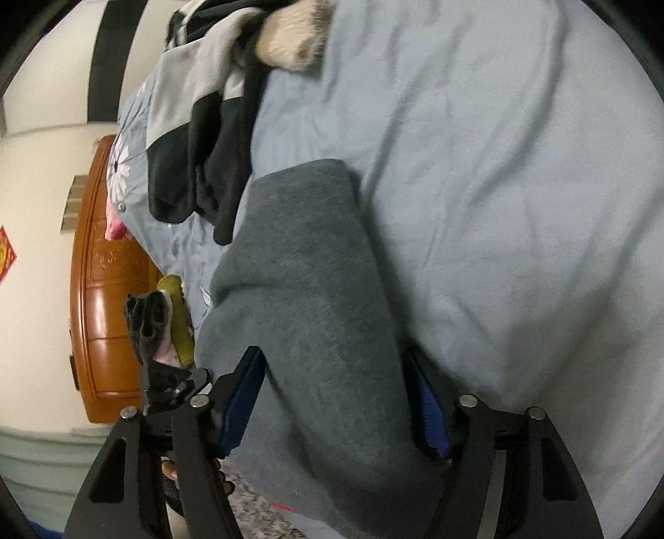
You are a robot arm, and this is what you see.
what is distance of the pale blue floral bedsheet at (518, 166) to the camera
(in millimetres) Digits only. 71
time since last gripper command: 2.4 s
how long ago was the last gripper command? The last gripper command was 2.4 s ago.
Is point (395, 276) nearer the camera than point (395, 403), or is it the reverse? point (395, 403)
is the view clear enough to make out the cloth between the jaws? Yes, it's reasonably sharp and evenly lit there.
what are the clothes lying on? They're lying on a light blue fabric sheet.
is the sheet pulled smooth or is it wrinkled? It's wrinkled, with soft creases across it.
